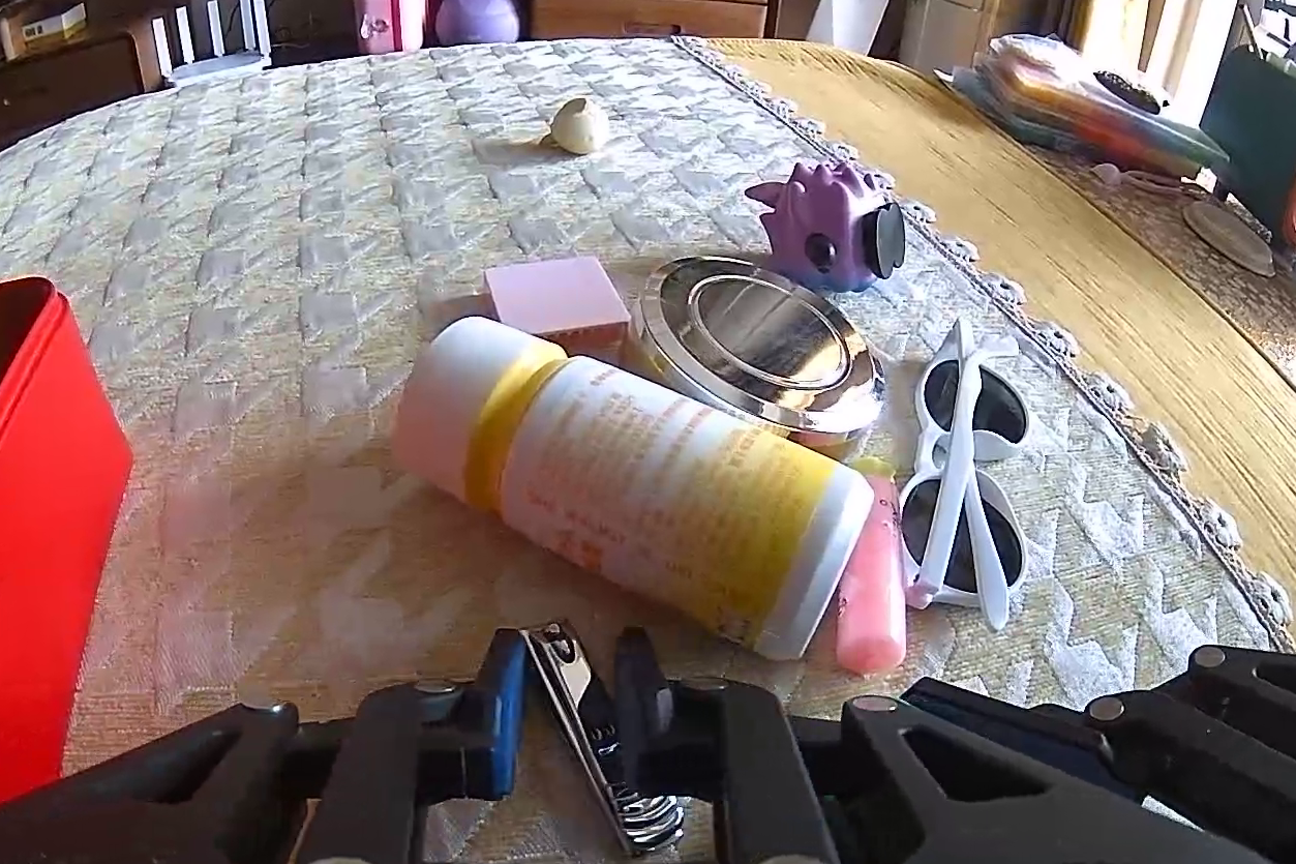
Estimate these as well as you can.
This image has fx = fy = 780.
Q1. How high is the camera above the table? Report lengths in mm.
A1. It's 156 millimetres up.

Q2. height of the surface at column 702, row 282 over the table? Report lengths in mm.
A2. It's 35 millimetres up.

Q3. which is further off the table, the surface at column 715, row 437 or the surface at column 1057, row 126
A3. It's the surface at column 715, row 437.

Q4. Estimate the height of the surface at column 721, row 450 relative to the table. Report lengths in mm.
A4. Its height is 46 millimetres.

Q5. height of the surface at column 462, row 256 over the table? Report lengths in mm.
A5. Its height is 0 millimetres.

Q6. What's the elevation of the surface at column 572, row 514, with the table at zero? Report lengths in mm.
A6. It's 30 millimetres up.

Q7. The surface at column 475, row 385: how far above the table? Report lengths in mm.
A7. It's 42 millimetres up.

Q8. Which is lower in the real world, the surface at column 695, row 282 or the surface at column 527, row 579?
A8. The surface at column 527, row 579 is lower.

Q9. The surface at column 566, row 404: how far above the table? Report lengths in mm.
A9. It's 45 millimetres up.

